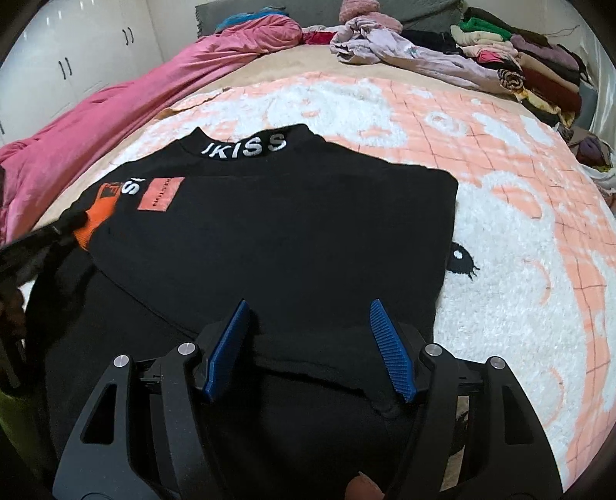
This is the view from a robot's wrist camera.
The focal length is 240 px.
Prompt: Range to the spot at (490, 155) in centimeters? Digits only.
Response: 21.2

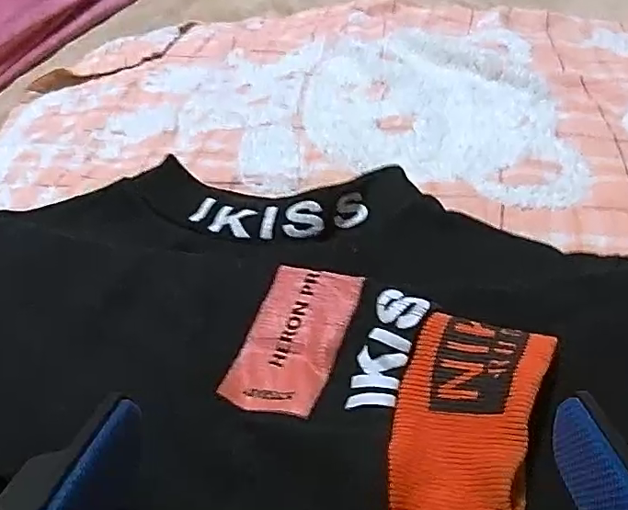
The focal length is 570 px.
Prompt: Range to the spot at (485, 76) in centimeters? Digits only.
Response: 40.6

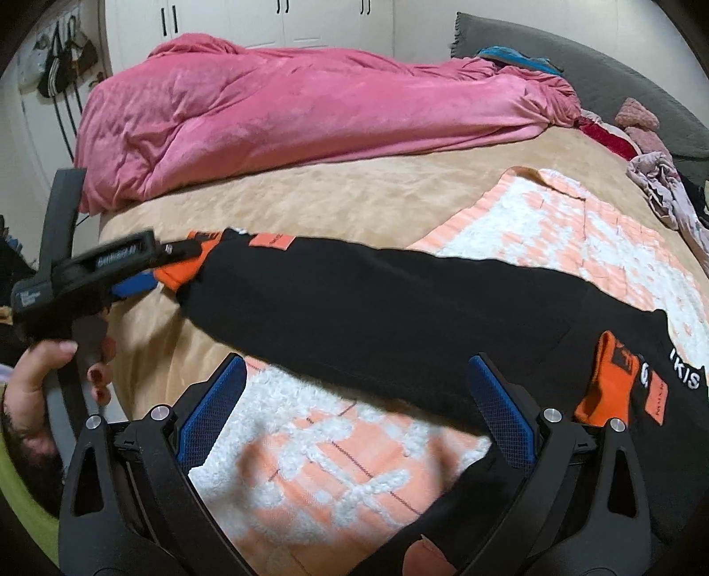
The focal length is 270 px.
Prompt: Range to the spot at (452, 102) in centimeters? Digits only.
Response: 43.7

